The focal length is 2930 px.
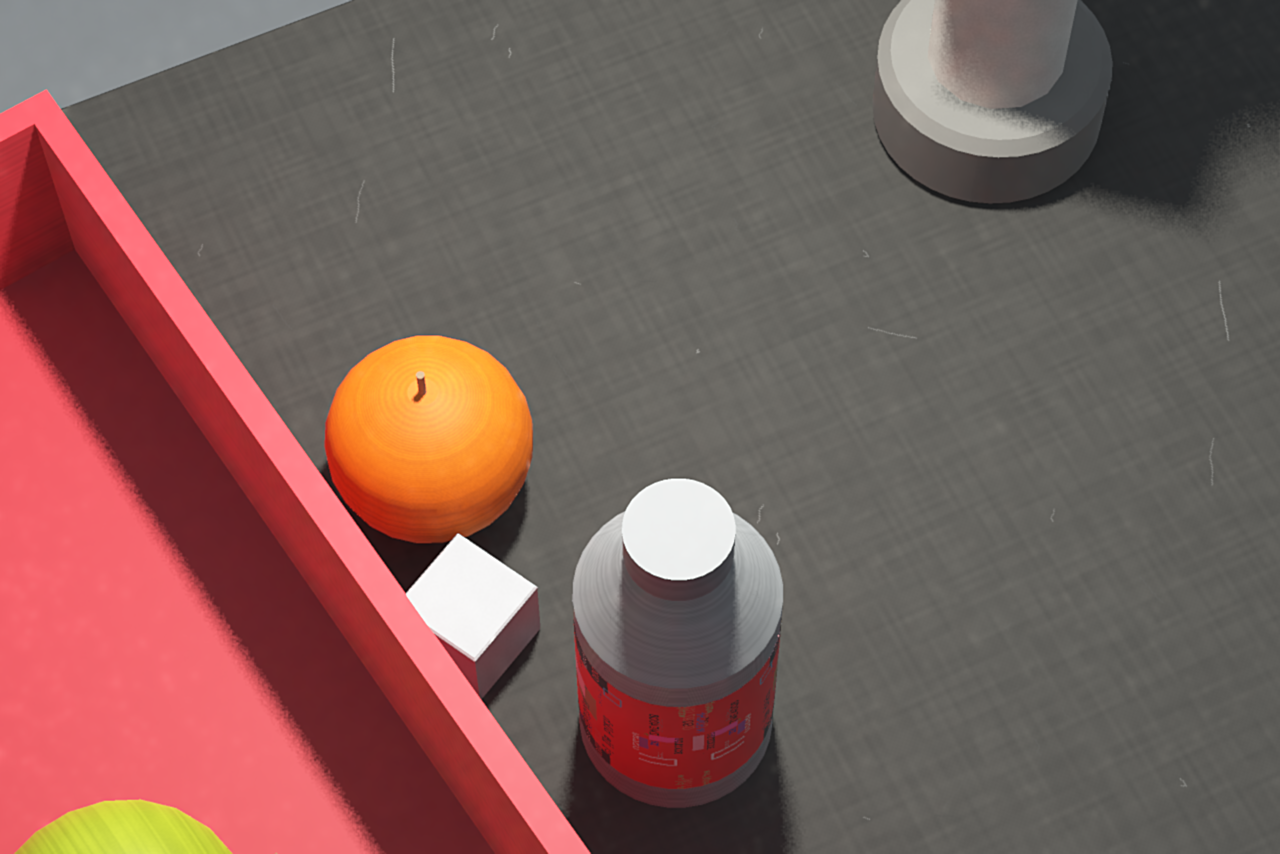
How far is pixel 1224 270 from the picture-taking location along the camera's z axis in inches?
37.81

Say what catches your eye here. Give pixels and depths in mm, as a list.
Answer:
- block (477, 611): 869 mm

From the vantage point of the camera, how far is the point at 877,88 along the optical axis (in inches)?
38.16

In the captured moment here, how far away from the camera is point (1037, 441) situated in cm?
93.0

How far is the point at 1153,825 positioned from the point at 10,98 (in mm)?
1334

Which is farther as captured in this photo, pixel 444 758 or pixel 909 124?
pixel 909 124

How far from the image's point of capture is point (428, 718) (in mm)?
839

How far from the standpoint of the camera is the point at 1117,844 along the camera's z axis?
0.864 m

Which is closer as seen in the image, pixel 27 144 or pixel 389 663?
pixel 389 663

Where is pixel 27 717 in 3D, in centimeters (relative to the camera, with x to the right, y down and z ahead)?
(-18.4, 8.7, 88.2)

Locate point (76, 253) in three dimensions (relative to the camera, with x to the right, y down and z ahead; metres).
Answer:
(-0.185, -0.057, 0.962)

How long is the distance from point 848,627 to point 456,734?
145mm

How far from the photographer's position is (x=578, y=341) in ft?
3.111

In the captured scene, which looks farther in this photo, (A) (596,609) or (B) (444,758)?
(B) (444,758)

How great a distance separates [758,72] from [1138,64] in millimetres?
130

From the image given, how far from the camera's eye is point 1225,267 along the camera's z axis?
0.961 m

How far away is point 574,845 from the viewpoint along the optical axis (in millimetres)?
785
